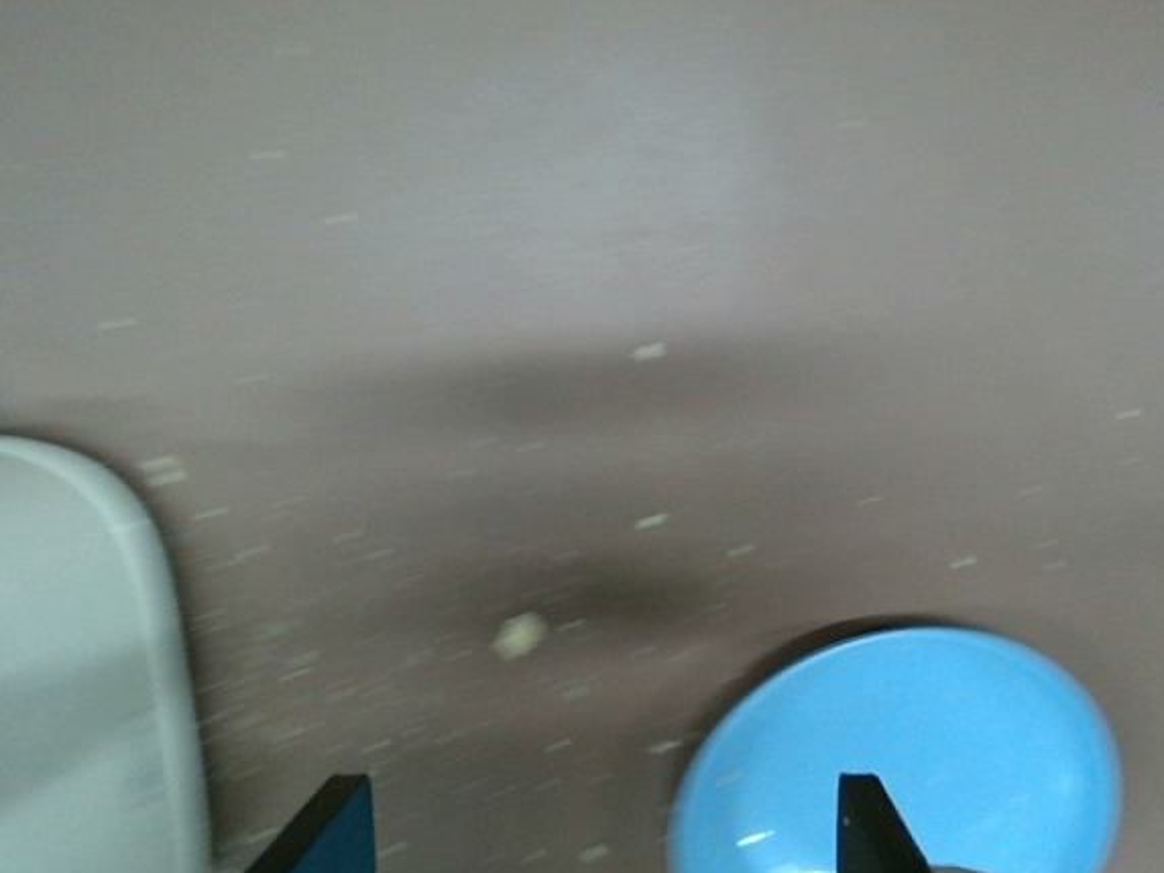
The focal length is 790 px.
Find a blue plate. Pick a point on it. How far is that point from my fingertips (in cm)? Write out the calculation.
Where the fingertips would meet: at (608, 791), depth ~ 16.4 cm
Blue plate: at (992, 749), depth ~ 36.5 cm
Forward = object depth - fingertip depth = 36.5 - 16.4 = 20.1 cm
Right of the fingertips ~ 16.6 cm
Down from the fingertips ~ 5.7 cm
Straight-line distance = sqrt(forward**2 + right**2 + down**2) = sqrt(20.1**2 + 16.6**2 + 5.7**2) = 26.7 cm
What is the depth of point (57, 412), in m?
0.305
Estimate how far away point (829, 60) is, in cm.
29.0
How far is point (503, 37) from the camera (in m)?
0.281
